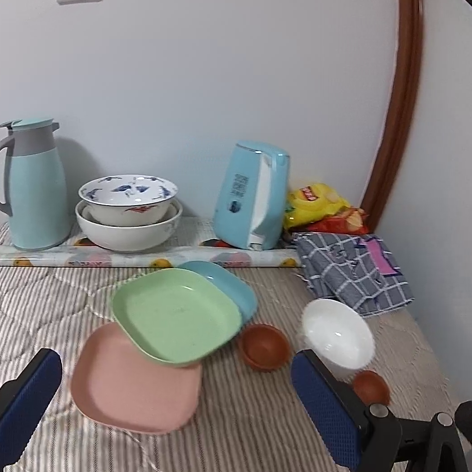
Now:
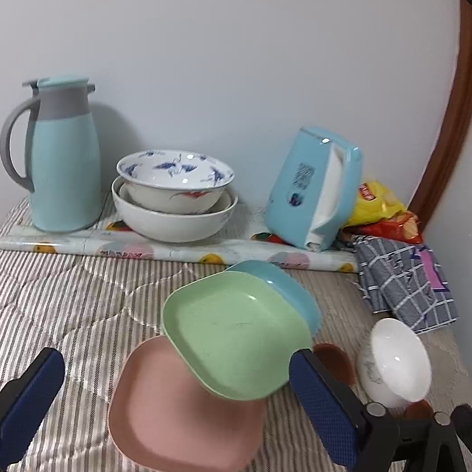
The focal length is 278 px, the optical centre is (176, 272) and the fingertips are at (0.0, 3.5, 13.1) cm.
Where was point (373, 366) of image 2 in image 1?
[306, 339]
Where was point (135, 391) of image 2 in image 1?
[94, 368]
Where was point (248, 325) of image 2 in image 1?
[185, 310]
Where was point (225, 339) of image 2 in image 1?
[166, 322]
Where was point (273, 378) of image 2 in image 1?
[207, 350]
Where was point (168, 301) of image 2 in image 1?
[116, 294]
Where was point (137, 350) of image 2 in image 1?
[94, 335]
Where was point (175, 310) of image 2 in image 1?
[123, 301]
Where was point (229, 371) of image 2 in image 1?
[170, 347]
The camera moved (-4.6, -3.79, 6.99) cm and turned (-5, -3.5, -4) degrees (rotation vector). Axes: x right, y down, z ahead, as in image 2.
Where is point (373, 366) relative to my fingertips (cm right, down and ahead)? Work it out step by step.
Same point in image 1: (306, 339)
Lens distortion: too large to triangulate
Depth ≈ 24.0 cm
Right of the camera ≈ 22.1 cm
Down from the camera ≈ 10.5 cm
From the fingertips = (right, down, depth) - fingertips = (22.1, 10.5, 24.0) - (0.0, 3.5, 13.1) = (22.1, 7.0, 10.9) cm
Between the fingers? no
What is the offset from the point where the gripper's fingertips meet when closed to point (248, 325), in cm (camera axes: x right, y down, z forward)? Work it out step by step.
Same point in image 1: (185, 310)
Lens distortion: small
Without the rotation = (185, 310) rotated by (5, 3.5, 4) degrees = (200, 287)
Shift in x = 200 - 248 = -48 px
Pixels from centre = 200 - 176 = 24 px
Depth = (focal length × move right - pixels from centre × move ahead) / shift = (278 × (-4.6) - 24 × 6.99) / (-48) = (-1278.8 - 167.76) / (-48) = -1446.56 / (-48) = 30.1 cm
Right of the camera ≈ 8.0 cm
Down from the camera ≈ 5.9 cm
From the fingertips = (right, down, depth) - fingertips = (8.0, 5.9, 30.1) - (0.0, 3.5, 13.1) = (8.0, 2.4, 17.0) cm
Between the fingers? no
